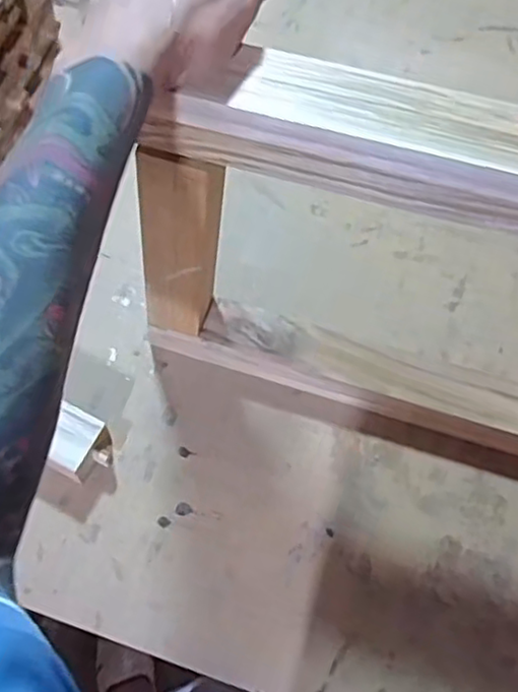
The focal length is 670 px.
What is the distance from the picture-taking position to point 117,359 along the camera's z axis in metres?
0.604

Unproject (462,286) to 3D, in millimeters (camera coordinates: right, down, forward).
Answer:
(194, -59, 665)

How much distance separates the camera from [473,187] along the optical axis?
1.104ft

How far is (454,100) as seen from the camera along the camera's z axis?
0.339 metres

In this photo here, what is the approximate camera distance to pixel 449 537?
57.1cm

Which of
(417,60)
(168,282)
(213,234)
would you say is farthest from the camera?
(417,60)

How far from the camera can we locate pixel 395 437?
23.82 inches

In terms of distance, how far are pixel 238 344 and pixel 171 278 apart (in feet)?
0.341

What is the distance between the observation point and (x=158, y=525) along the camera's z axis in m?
0.549

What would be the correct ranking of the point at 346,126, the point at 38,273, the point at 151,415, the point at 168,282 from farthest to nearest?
the point at 151,415, the point at 168,282, the point at 346,126, the point at 38,273

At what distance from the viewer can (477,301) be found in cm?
66.6

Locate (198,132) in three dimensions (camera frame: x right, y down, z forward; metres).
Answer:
(-0.033, -0.114, 0.350)

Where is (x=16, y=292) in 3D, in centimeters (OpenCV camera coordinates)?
(-8.9, -2.0, 23.8)

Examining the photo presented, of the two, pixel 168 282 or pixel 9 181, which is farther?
pixel 168 282

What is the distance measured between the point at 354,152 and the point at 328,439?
0.312 meters

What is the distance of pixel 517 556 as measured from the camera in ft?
1.873

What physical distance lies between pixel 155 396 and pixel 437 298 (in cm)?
28.6

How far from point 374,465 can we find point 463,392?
0.317ft

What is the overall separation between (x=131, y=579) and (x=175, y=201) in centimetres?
30.3

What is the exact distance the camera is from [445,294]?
0.661 meters

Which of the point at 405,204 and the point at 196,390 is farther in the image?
the point at 196,390

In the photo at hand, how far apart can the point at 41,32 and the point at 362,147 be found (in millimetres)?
411
